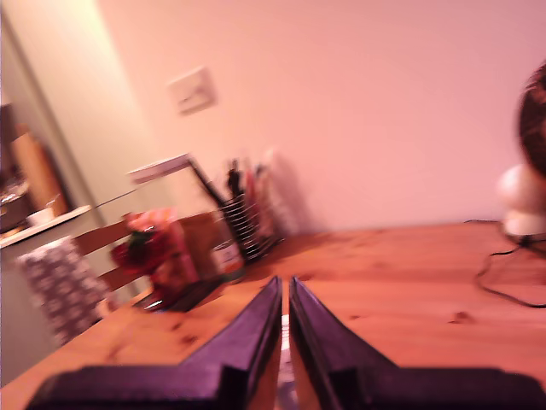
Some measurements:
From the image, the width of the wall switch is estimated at 9.8 cm.
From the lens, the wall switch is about 102.3 cm away.
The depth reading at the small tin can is 83.8 cm.
